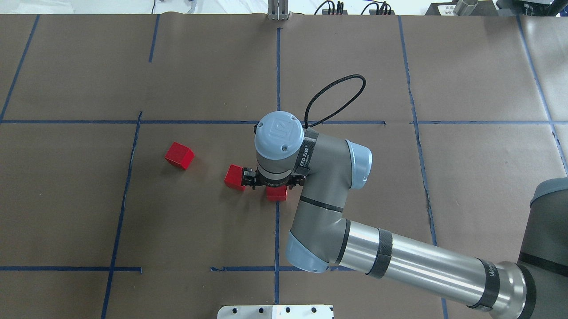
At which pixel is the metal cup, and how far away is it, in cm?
(463, 7), 107.8 cm
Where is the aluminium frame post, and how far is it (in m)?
(277, 9), 0.990 m
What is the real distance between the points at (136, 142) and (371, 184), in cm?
65.8
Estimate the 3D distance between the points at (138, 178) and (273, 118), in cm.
52.1
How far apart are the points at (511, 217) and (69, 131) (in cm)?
122.5
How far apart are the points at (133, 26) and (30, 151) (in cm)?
49.3
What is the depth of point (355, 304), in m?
0.731
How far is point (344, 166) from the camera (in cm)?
49.4
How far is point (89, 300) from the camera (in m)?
0.728
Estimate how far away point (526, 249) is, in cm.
50.4
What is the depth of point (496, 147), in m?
0.872
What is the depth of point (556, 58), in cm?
99.0
